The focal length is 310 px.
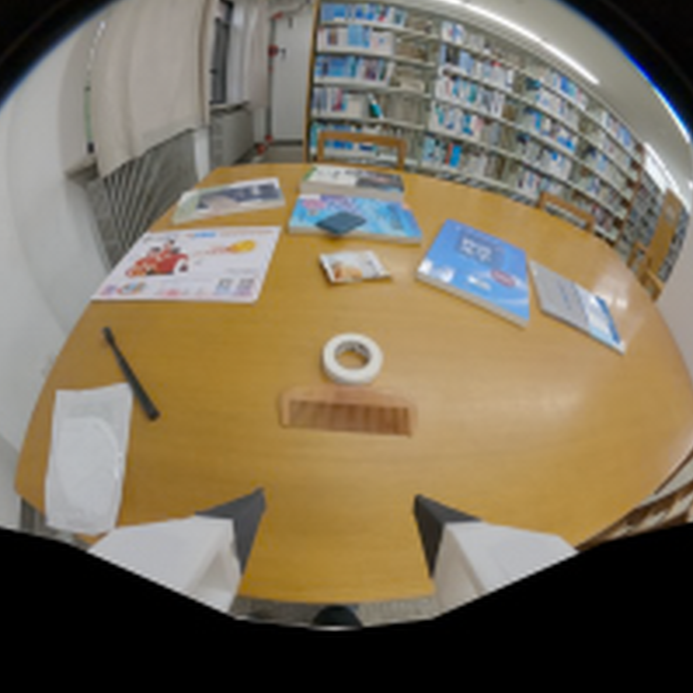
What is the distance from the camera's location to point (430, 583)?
0.636 ft

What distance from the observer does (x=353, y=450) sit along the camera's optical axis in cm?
27.8

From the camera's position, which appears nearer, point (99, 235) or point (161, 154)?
point (99, 235)

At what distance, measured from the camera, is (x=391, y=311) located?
41.2cm

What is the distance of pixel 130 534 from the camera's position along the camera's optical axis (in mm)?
62

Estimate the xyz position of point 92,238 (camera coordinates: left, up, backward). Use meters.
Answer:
(1.367, 0.610, -1.122)

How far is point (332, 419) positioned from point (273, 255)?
12.11 inches

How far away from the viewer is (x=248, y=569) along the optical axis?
0.191 meters

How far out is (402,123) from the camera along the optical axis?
6.178 feet

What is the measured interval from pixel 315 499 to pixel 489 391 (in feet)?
0.775

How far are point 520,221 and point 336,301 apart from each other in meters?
0.751

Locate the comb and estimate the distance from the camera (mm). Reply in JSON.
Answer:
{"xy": [346, 416], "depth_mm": 300}

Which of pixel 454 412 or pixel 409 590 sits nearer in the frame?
pixel 409 590

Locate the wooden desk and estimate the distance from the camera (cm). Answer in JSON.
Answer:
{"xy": [520, 419], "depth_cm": 31.5}

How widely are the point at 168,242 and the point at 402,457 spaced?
1.832 feet

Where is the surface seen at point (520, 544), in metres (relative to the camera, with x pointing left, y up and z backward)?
(-0.055, -0.060, -0.066)

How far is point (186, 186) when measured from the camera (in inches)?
76.08

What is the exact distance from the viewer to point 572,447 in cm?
29.1

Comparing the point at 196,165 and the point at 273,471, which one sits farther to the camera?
the point at 196,165
